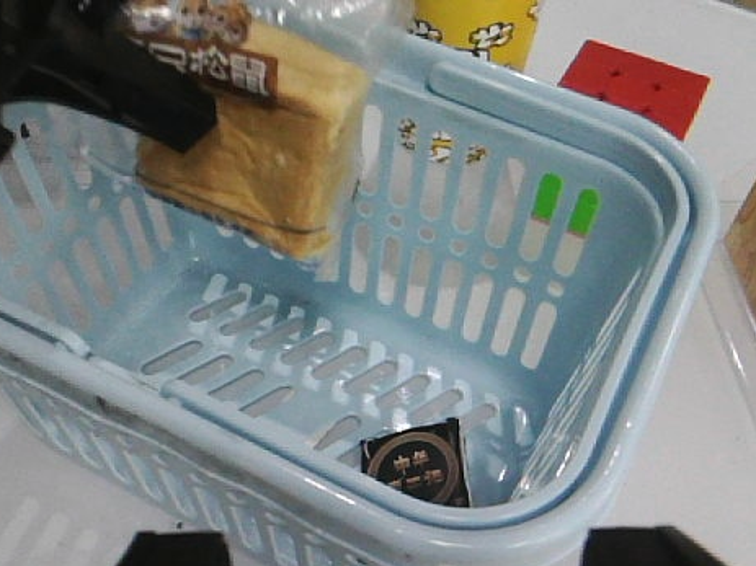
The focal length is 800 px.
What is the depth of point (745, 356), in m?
0.518
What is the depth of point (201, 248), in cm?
51.9
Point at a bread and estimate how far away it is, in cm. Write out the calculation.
Location: (271, 172)
Opposite edges: (223, 219), (307, 41)
Apparent span = sqrt((307 - 223)^2 + (219 - 41)^2) = 197 px
Physical span ≈ 7.8 cm
Distance = focal length * physical span / apparent span = 800 * 7.8 / 197 = 31.7 cm
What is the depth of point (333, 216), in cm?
33.4
